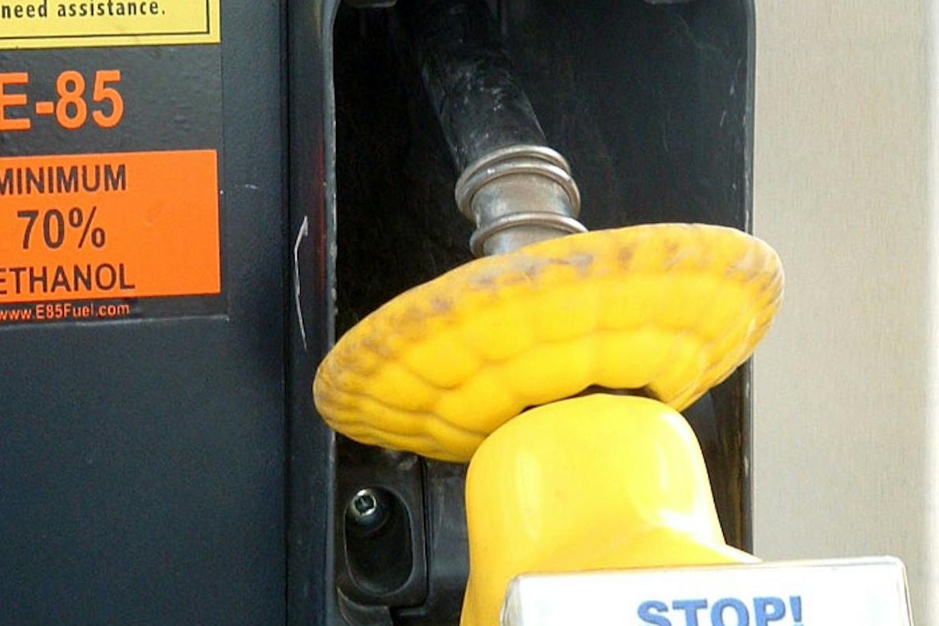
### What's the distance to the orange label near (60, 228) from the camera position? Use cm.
I'd estimate 72.0cm.

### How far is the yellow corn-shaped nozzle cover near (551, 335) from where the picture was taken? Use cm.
Depth: 63.7cm.

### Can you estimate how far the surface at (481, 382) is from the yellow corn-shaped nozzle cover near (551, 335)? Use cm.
~2.2cm

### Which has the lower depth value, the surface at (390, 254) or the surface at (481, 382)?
The surface at (481, 382) is closest.

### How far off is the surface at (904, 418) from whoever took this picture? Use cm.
Somewhere near 95.7cm.

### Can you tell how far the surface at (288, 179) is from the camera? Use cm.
Maybe 73.0cm.

